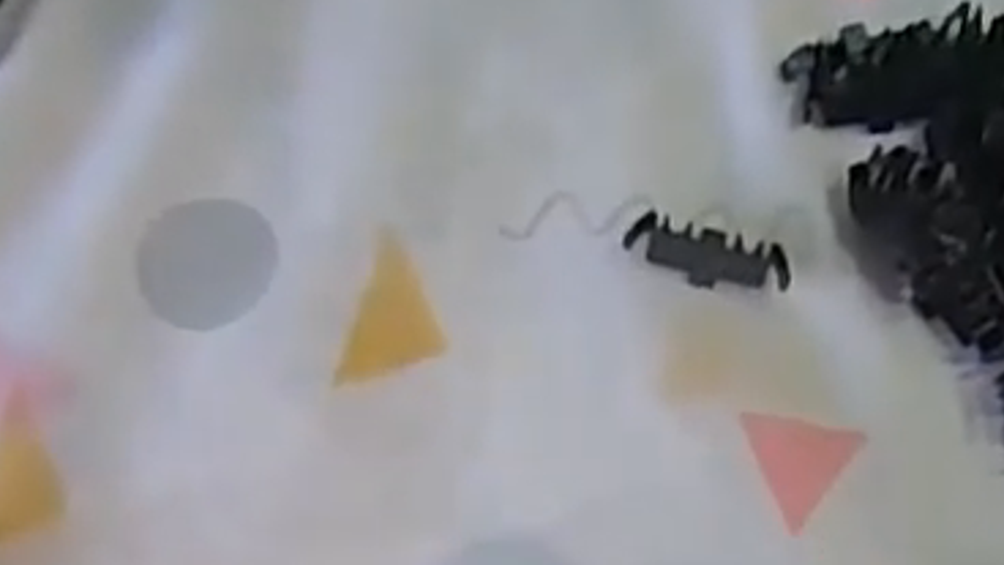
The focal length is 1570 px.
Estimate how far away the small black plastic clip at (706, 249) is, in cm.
34.4
